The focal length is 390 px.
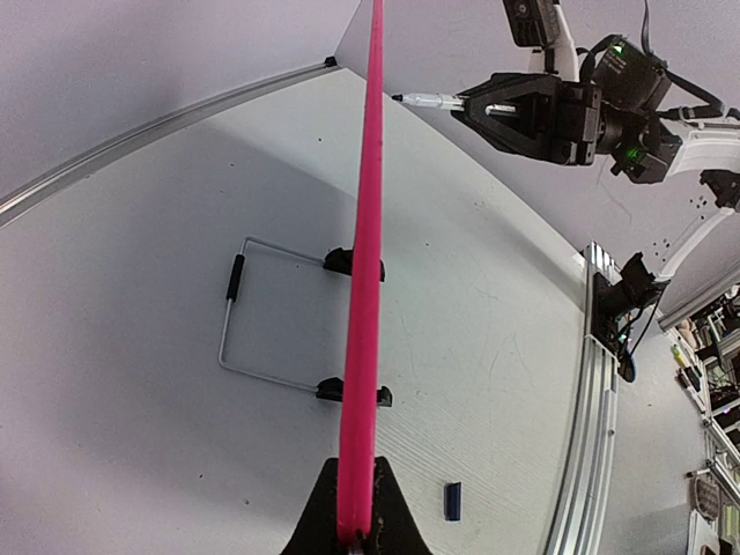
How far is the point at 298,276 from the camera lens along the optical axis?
0.44 m

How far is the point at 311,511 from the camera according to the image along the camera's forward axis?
0.07m

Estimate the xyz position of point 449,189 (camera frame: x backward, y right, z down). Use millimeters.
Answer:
(-686, 160, -147)

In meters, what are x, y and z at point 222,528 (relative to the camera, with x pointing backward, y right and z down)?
(-0.259, -0.111, 0.209)

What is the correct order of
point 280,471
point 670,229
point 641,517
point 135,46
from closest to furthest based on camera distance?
1. point 280,471
2. point 135,46
3. point 641,517
4. point 670,229

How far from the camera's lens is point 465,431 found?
410mm

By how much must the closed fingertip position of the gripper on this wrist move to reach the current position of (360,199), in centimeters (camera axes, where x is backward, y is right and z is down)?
(-0.5, 0.0, -7.0)

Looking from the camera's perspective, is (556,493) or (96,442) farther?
(556,493)

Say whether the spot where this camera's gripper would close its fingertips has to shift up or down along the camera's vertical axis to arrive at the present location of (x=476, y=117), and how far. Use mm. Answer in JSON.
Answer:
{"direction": "up", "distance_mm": 154}

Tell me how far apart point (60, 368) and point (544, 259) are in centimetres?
75.9

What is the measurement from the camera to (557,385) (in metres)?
0.52

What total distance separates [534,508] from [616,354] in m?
0.38

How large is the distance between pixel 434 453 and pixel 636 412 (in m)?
0.47

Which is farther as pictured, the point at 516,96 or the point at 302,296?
the point at 302,296

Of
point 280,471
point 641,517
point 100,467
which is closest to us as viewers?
point 100,467

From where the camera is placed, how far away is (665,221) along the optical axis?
0.68 meters

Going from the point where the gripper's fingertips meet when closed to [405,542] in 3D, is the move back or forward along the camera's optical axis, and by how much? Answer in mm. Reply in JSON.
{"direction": "back", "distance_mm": 36}

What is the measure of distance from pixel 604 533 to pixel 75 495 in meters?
0.62

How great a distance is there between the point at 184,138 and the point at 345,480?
533 mm

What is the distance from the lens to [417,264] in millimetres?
534

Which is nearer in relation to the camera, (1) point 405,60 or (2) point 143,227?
(2) point 143,227

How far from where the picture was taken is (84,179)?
380 millimetres

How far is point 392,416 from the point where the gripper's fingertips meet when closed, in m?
0.31

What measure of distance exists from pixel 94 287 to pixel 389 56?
29.69 inches

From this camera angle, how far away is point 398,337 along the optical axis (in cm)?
44.9

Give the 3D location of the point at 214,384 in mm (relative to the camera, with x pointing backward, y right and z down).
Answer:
(-329, -131, 102)

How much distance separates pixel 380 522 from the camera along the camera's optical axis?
65 mm
